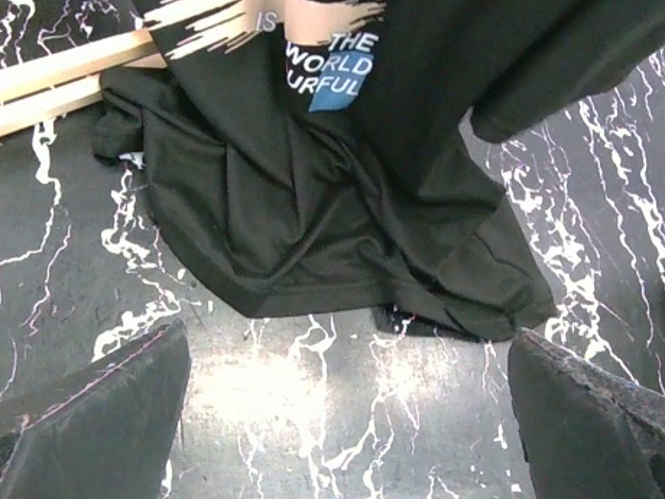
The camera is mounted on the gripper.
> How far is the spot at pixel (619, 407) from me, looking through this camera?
0.087 m
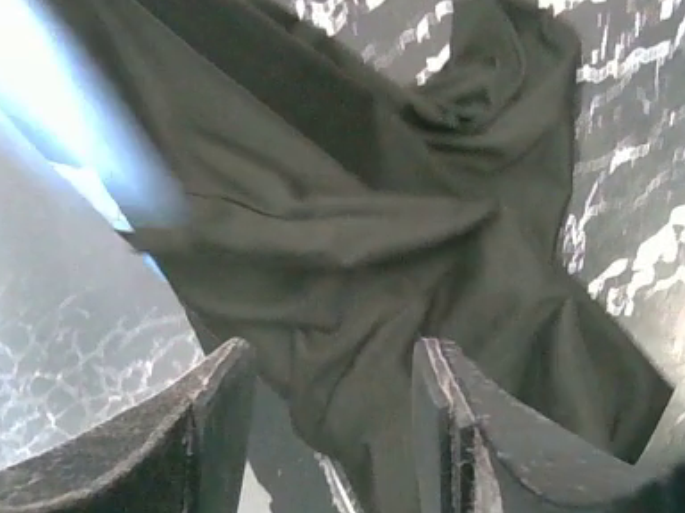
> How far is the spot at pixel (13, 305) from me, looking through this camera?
0.641 m
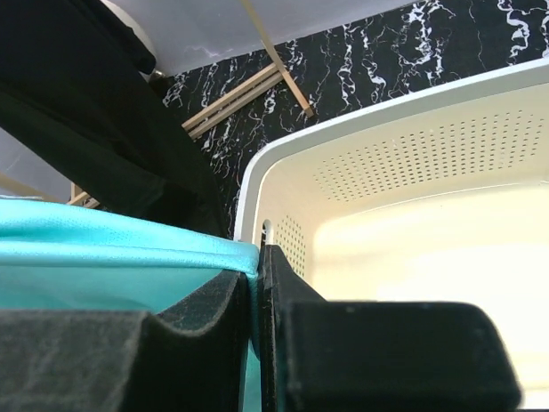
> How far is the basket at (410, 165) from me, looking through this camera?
0.418 m
